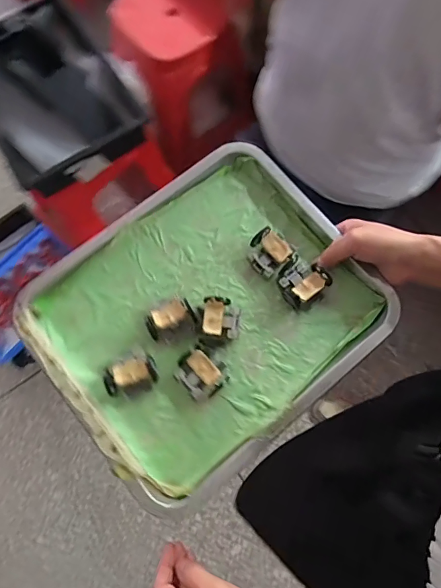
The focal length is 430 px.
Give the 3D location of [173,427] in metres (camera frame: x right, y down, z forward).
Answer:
(-0.045, 0.128, 0.409)

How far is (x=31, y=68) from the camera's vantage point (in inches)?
38.68

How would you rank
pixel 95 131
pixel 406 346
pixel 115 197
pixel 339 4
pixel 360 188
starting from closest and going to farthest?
pixel 339 4, pixel 360 188, pixel 95 131, pixel 406 346, pixel 115 197

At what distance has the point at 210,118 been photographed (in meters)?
1.413

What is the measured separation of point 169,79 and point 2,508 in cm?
136.5

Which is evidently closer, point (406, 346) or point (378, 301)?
point (378, 301)

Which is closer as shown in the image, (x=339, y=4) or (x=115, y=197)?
(x=339, y=4)

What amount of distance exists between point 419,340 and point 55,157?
1192mm

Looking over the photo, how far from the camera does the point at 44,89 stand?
1.016 metres

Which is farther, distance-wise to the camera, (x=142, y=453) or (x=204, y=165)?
(x=204, y=165)

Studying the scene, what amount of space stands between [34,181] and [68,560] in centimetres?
109.2

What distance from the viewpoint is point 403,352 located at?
1377 millimetres

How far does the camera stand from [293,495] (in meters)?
0.694

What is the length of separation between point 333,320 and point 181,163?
3.542 ft

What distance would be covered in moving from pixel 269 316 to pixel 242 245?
0.270ft

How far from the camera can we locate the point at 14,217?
56.39 inches

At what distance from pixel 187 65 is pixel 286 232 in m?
0.900

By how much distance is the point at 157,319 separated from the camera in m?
0.413

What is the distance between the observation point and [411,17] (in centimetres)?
50.4

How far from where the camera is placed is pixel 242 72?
1397 mm

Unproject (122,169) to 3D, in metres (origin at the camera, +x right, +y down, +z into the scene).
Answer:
(-0.285, -0.364, 1.243)

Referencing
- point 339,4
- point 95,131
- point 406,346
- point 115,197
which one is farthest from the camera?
point 115,197

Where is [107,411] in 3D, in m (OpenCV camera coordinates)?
(-0.107, 0.111, 0.405)
